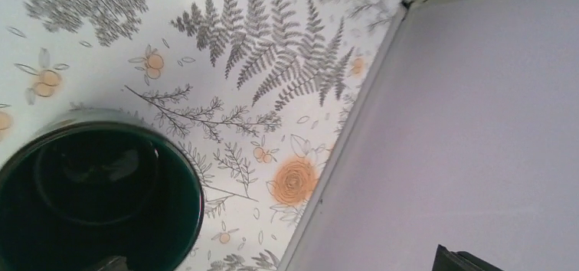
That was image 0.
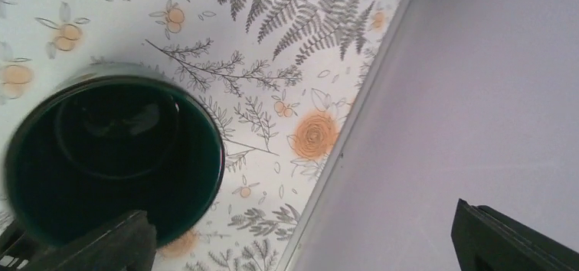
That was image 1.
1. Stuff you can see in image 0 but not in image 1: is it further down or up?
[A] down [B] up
B
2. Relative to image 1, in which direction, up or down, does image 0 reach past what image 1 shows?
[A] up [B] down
A
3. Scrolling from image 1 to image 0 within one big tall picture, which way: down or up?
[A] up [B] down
A
